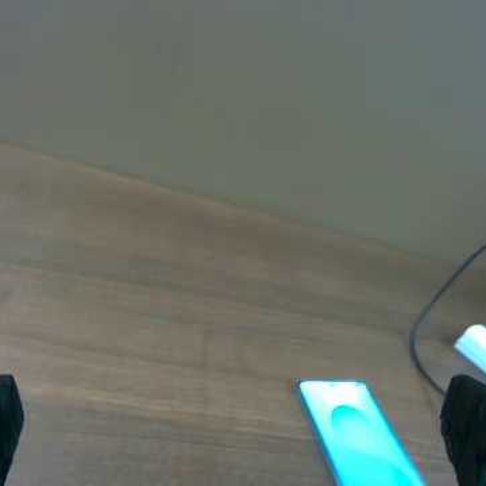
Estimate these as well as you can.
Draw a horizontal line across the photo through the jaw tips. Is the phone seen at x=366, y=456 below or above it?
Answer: Below.
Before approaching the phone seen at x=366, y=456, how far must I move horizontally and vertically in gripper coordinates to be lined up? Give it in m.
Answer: Right: 0.097 metres / down: 0.213 metres.
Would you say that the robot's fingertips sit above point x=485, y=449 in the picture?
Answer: Yes.
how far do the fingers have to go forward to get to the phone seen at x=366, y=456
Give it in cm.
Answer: 15.1 centimetres.
